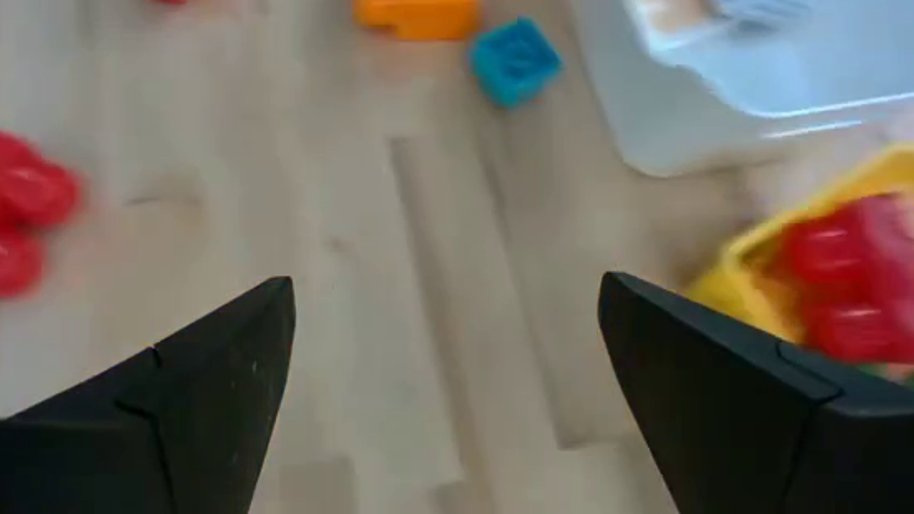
Q: So is the yellow basket at 736,288 left of the fingers, or right of them?
A: right
Q: How much approach distance remains between the fingertips and the yellow basket at 736,288?
A: around 0.087 metres
